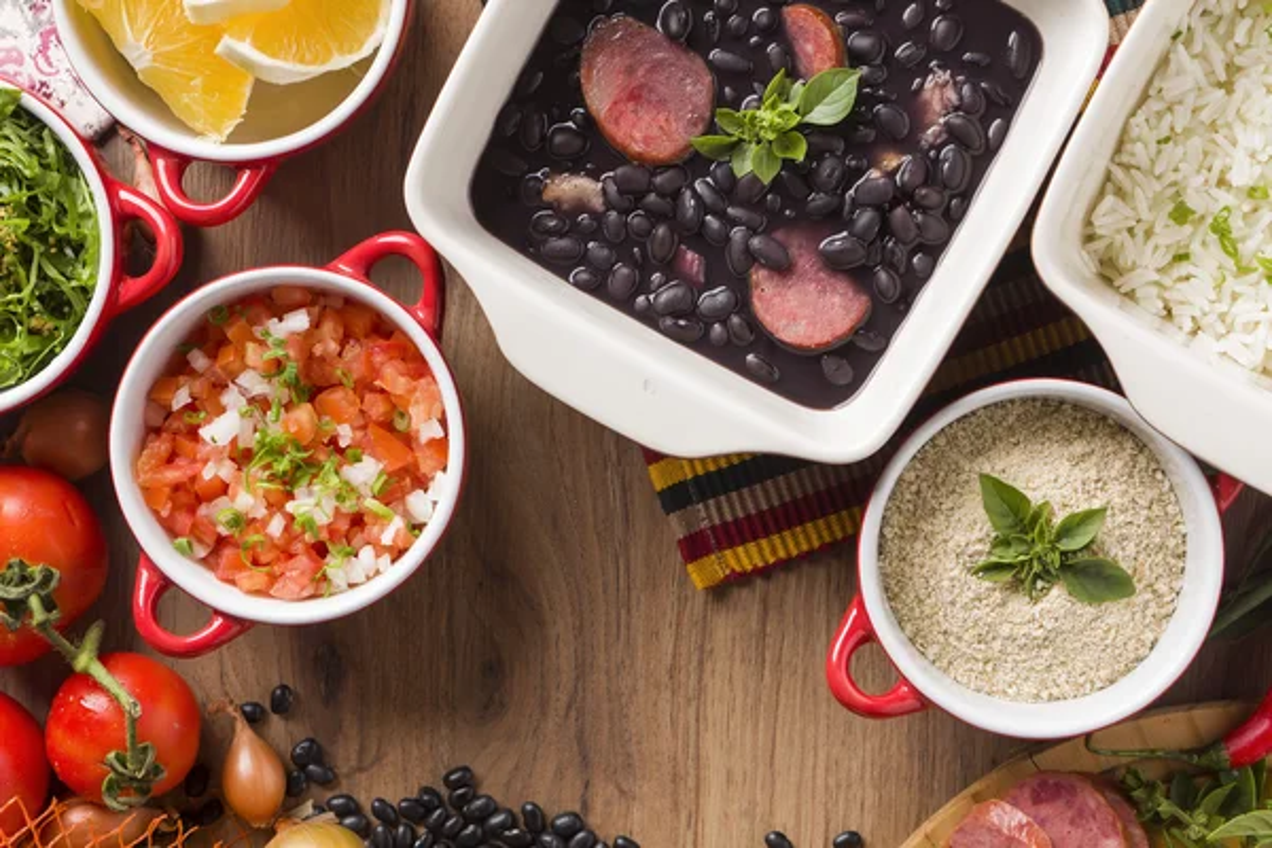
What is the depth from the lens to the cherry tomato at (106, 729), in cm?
84.3
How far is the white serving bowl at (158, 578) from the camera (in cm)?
81.7
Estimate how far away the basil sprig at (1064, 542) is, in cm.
80.0
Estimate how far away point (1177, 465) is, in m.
0.810
